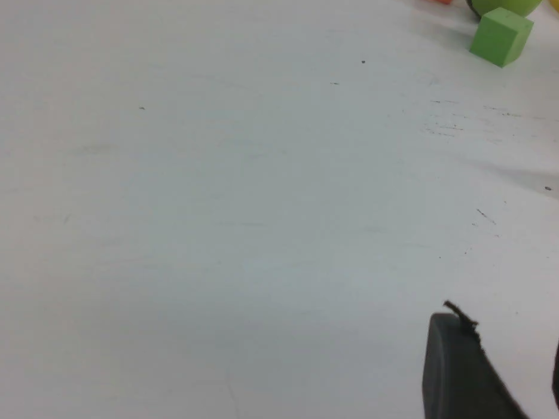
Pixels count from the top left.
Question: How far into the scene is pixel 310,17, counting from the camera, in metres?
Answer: Somewhere near 0.495 m.

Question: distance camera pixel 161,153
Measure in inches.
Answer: Roughly 12.8 in from the viewpoint.

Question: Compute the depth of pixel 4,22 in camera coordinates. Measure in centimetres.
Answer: Estimated at 41.5 cm.

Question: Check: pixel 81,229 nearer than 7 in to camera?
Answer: no

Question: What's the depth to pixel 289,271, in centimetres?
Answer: Its depth is about 27.1 cm.

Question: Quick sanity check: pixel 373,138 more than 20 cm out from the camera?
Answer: yes

